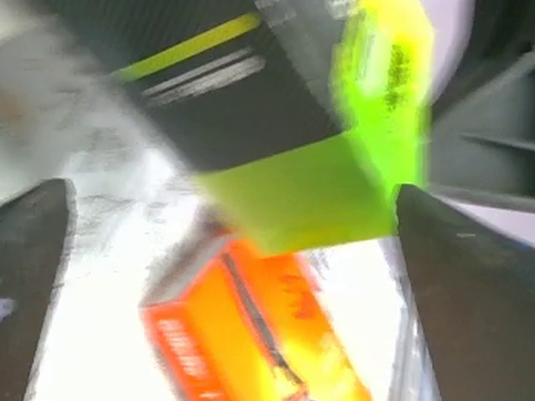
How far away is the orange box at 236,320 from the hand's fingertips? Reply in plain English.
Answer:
The separation between the fingertips and the orange box at 236,320 measures 14.4 cm.
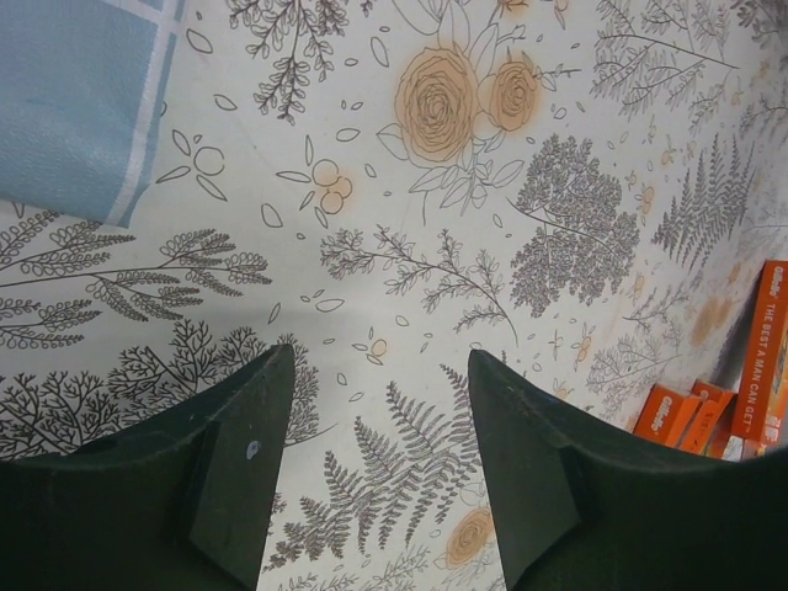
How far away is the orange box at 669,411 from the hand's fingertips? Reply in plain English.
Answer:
The separation between the fingertips and the orange box at 669,411 measures 32.5 cm.
